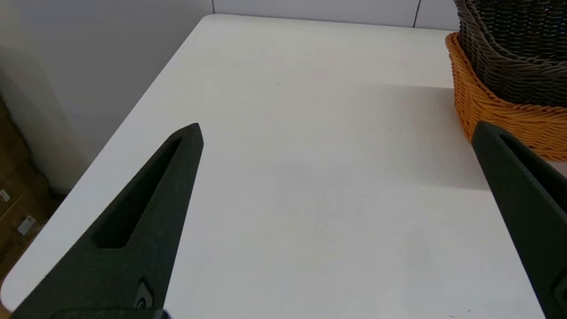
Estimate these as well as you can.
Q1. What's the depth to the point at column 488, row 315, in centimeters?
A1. Its depth is about 27.2 cm.

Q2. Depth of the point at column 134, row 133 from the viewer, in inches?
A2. Roughly 17.1 in.

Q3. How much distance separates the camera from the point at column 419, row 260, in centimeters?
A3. That's 30.8 cm.

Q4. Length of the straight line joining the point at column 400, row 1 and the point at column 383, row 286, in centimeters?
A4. Approximately 55.8 cm.

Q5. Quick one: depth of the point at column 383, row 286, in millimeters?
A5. Its depth is about 291 mm.

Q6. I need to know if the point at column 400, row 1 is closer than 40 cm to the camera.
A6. no

